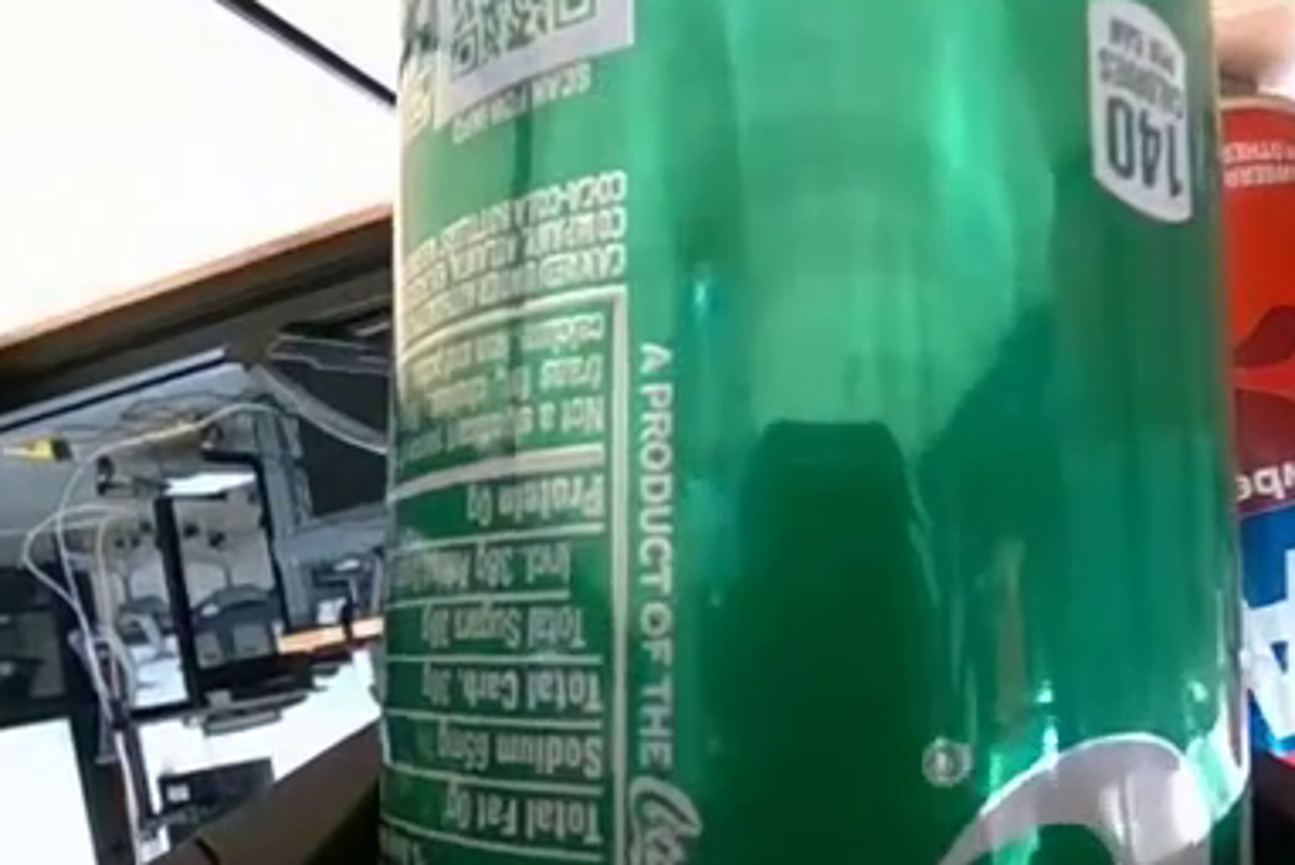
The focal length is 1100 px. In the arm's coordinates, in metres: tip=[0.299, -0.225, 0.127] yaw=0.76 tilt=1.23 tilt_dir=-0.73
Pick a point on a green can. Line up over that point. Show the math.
Green can: at (818, 568)
Where the gripper would land: above the image
Gap right in the image ≈ 0.001 m
Gap up in the image ≈ 0.043 m, ignoring height (the point only appears below the landing spot because of the viewpoint)
Image right, in the arm's axes = (cos(yaw), sin(yaw)) = (cos(0.76), sin(0.76)) = (0.725, 0.689)
Image up, in the arm's axes = (-sin(yaw), cos(yaw)) = (-0.689, 0.725)
Move = gap right · image right + gap up · image up = 0.001 · (0.725, 0.689) + 0.043 · (-0.689, 0.725) = (-0.029, 0.032) m
New position = tip + move = (0.299, -0.225) + (-0.029, 0.032) = (0.270, -0.193) m
Distance to move = √((-0.029)² + 0.032²) = 0.043 m
Lined up already (within 0.02 m)? 0.043 ≥ 0.02, so no
